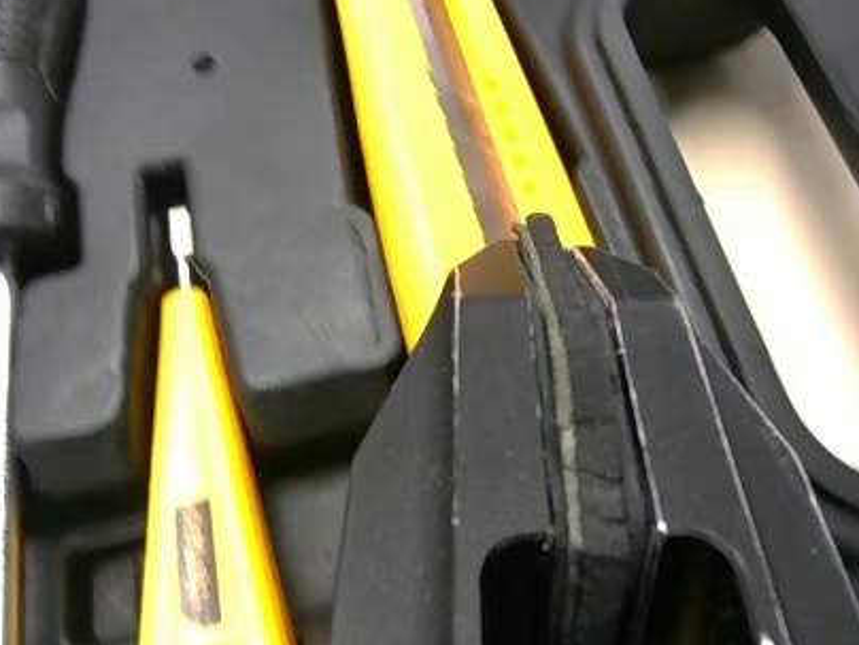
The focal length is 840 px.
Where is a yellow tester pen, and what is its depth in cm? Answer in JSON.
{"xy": [462, 158], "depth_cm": 12.6}
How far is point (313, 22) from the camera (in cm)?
15.3
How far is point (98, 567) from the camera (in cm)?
12.0
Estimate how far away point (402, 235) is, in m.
0.12
